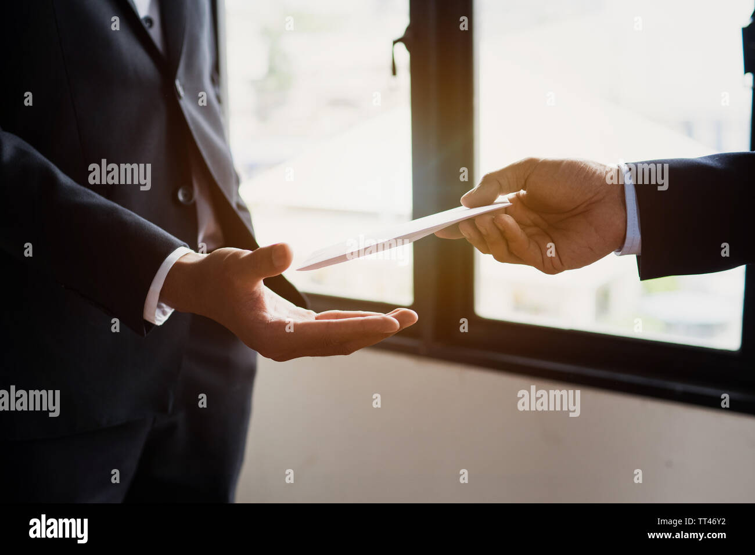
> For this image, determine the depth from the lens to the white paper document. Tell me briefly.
67.8 cm or so.
